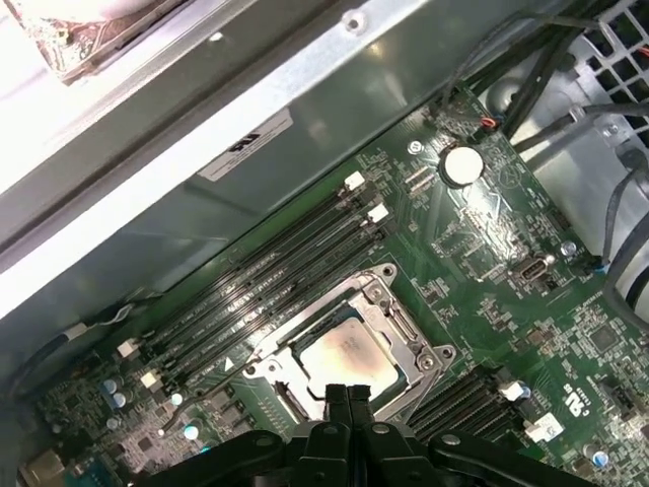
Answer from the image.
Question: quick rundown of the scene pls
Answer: It's the inside of a metal computer chassis with a green motherboard. A silvery processor sits in its socket with memory slots on both sides, and there are cables around the edges. A black gripper comes in from the bottom.

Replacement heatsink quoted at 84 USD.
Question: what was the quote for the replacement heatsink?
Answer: The replacement heatsink was quoted at 84 USD.

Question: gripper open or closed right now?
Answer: The gripper looks closed, with its black fingers together.

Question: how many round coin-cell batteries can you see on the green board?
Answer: Just one.

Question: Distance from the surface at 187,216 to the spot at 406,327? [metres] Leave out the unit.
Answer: 0.132

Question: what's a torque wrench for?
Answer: It tightens a bolt or nut to a specific torque so it isn't too loose or too tight.

